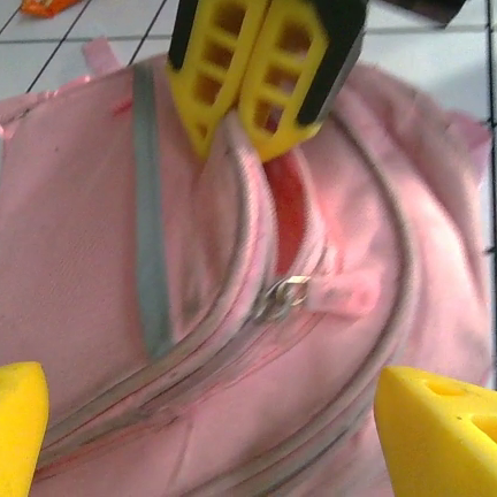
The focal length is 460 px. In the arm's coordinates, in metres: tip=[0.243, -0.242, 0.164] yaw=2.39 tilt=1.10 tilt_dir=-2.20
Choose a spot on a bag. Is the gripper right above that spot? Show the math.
Bag: at (301, 264)
Where the gripper would land: (254, 440)
Offset right in the picture ≈ 0.021 m
Offset up in the picture ≈ 0.043 m
Picture right, in the arm's axes = (cos(yaw), sin(yaw)) = (cos(2.39), sin(2.39)) = (-0.731, 0.683)
Picture up, in the arm's axes = (-sin(yaw), cos(yaw)) = (-0.683, -0.731)
Move = offset right × picture right + offset up × picture up = 0.021 × (-0.731, 0.683) + 0.043 × (-0.683, -0.731) = (-0.045, -0.017) m
Goal = tip + move = (0.243, -0.242) + (-0.045, -0.017) = (0.198, -0.259) m
Distance to move = √((-0.045)² + (-0.017)²) = 0.048 m
Lined up (within 0.02 m)? 0.048 ≥ 0.02, so no
